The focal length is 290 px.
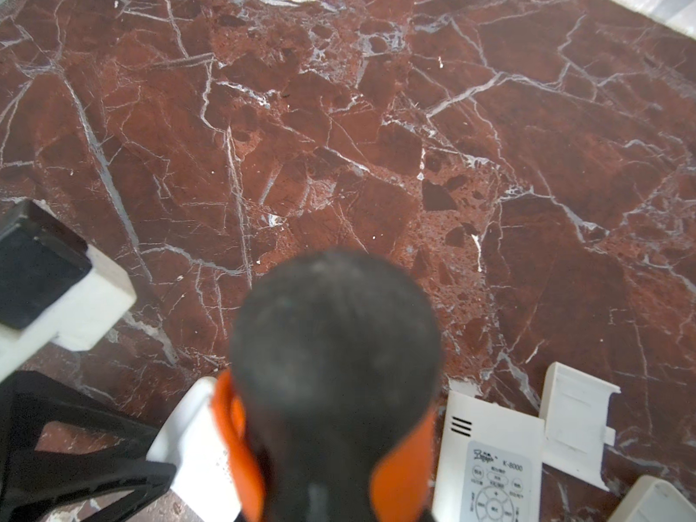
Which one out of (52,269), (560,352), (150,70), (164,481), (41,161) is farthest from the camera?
(150,70)

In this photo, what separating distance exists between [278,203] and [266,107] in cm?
8.8

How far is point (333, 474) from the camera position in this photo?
2.54 inches

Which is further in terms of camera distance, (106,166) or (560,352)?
(106,166)

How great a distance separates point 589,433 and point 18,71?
529mm

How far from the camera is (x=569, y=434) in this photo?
18.8 centimetres

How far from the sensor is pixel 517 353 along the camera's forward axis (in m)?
0.20

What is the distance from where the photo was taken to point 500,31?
0.933ft

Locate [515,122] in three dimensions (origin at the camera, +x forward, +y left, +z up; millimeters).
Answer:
(256, -139, 109)

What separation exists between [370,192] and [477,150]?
95mm

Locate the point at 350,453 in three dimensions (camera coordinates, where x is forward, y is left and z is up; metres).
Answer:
(0.067, 0.000, -0.041)

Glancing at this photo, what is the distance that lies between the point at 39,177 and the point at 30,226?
21.3 centimetres

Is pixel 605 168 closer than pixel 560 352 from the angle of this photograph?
No

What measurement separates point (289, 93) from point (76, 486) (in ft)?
0.90

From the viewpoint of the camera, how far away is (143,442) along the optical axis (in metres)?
0.17

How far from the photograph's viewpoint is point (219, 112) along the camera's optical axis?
0.25m

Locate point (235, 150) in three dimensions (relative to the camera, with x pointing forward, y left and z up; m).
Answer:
(0.239, 0.094, 0.086)

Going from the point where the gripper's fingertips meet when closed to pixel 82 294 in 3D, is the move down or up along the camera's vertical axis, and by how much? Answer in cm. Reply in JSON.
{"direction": "up", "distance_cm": 4.0}

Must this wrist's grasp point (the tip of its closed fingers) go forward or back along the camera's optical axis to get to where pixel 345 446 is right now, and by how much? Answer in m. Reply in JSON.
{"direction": "back", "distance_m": 0.026}

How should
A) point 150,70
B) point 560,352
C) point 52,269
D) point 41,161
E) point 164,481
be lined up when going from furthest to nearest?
point 150,70 → point 41,161 → point 560,352 → point 164,481 → point 52,269

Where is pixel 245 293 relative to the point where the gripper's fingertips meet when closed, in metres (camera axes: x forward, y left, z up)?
(0.114, 0.067, 0.029)

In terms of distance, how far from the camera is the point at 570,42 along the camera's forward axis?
0.28 m

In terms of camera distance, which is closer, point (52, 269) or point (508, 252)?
point (52, 269)

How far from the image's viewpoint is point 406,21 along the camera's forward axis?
0.936 feet

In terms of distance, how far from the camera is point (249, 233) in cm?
22.0

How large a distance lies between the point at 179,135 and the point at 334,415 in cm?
26.0

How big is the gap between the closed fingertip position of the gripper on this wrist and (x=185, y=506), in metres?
0.15
